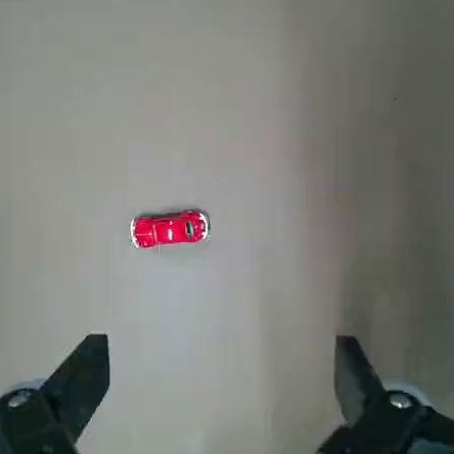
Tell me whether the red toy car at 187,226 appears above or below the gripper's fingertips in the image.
Above.
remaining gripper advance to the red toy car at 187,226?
43.2 cm.
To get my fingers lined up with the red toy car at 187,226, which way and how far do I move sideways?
8.4 cm to the left.
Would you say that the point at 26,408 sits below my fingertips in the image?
Yes.
